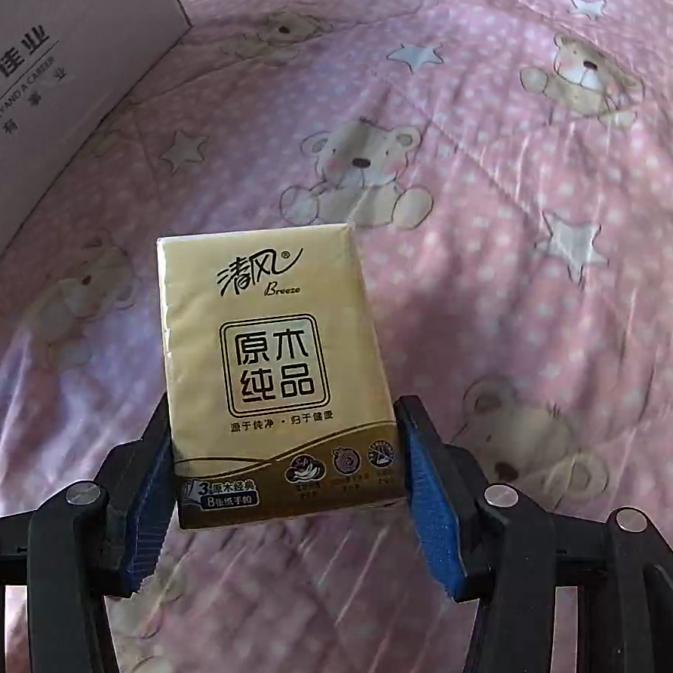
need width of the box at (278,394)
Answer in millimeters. about 49 millimeters
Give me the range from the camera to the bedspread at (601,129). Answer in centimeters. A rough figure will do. about 16 centimeters
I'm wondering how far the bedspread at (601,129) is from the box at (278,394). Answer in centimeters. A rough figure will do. about 18 centimeters
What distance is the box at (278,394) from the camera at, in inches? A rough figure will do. about 4 inches
